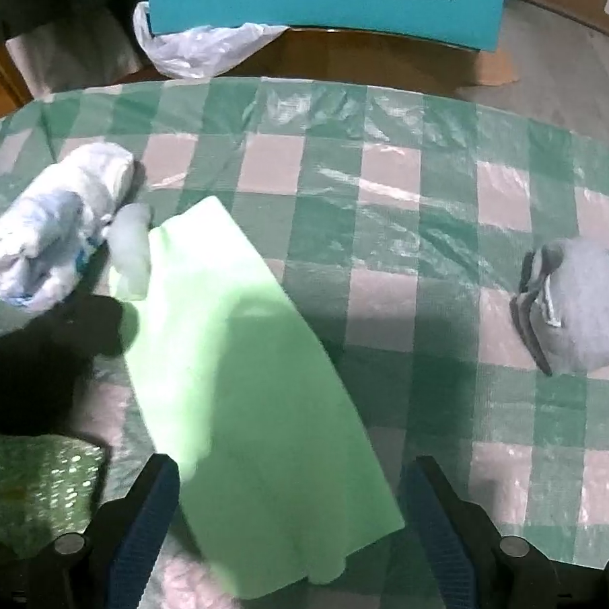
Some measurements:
Does a 2.3 in opening suffice to grasp the light green foam sheet across its width? Answer yes or no. Answer: No.
Compare the depth of the grey cloth at (x=575, y=322) and the light green foam sheet; which is closer to the camera? Answer: The grey cloth.
